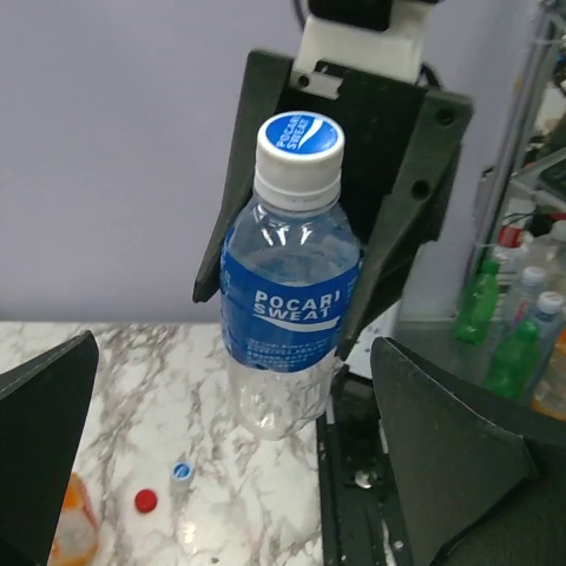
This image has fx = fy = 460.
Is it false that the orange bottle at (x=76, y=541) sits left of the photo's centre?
no

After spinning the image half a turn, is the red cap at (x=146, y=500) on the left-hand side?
no

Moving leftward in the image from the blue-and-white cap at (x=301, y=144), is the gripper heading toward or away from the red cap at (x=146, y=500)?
toward

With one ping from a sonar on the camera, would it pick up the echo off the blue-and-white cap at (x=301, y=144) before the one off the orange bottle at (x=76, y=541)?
yes

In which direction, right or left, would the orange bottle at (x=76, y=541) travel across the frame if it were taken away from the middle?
left

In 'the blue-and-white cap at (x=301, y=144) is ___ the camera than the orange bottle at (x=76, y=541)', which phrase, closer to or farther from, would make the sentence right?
closer to

